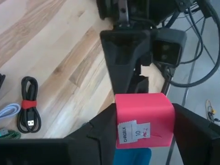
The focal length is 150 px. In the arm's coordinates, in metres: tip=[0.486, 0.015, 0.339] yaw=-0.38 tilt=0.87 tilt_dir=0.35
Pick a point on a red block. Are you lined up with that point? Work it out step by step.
Red block: at (144, 112)
Spot straight below the gripper: (145, 109)
Gap right in the image ~ -0.011 m
Gap up in the image ~ -0.002 m
Image right, in the arm's axes = (cos(yaw), sin(yaw)) = (cos(-0.38), sin(-0.38)) = (0.929, -0.371)
Image up, in the arm's axes = (-sin(yaw), cos(yaw)) = (0.371, 0.929)
Move = gap right * image right + gap up * image up = -0.011 * (0.929, -0.371) + (-0.002) * (0.371, 0.929) = (-0.011, 0.002) m
Target = tip + move = (0.486, 0.015) + (-0.011, 0.002) = (0.475, 0.017) m
Distance to move = sqrt((-0.011)**2 + 0.002**2) = 0.011 m
Lined up (within 0.02 m)? 0.011 < 0.02, so yes
